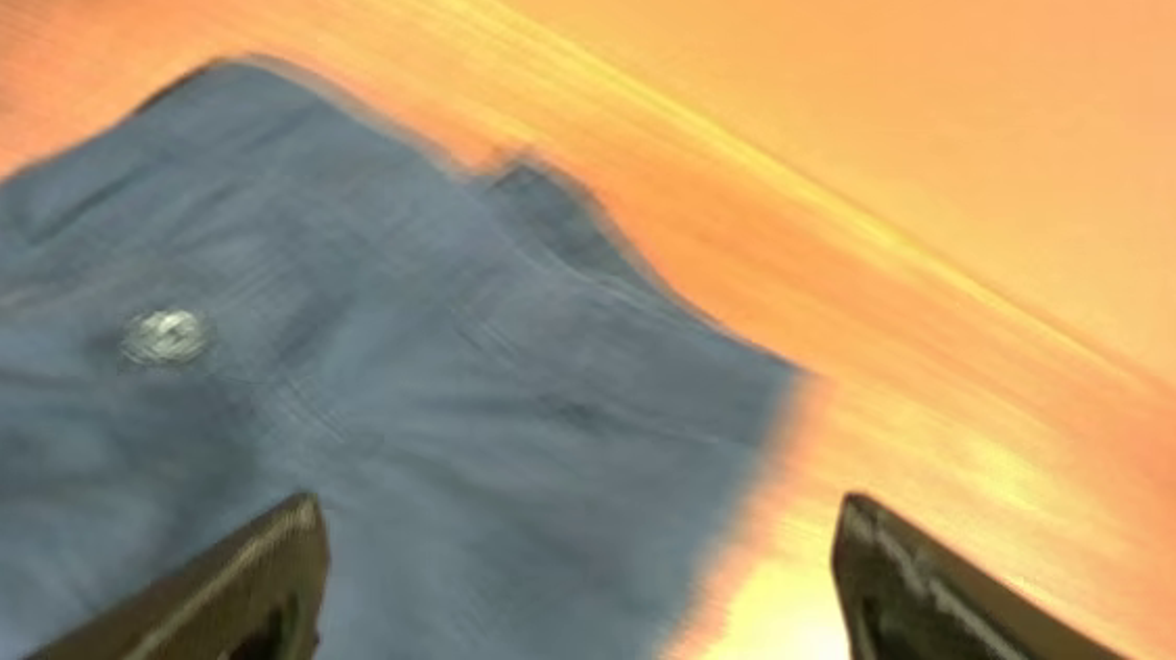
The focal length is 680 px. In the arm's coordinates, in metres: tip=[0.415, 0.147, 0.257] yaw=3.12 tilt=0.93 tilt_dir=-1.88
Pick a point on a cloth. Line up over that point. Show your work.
Cloth: at (243, 316)
Going straight down, the gripper lands at: (387, 570)
Offset right in the image ≈ -0.083 m
Offset up in the image ≈ 0.114 m
Image right, in the arm's axes = (cos(yaw), sin(yaw)) = (cos(3.12), sin(3.12)) = (-1.000, 0.022)
Image up, in the arm's axes = (-sin(yaw), cos(yaw)) = (-0.022, -1.000)
Move = offset right * image right + offset up * image up = -0.083 * (-1.000, 0.022) + 0.114 * (-0.022, -1.000) = (0.080, -0.116) m
Target = tip + move = (0.415, 0.147) + (0.080, -0.116) = (0.495, 0.031) m
Length of the move = sqrt(0.080^2 + (-0.116)^2) = 0.141 m
Already lined up (within 0.02 m)? 0.141 >= 0.02, so no
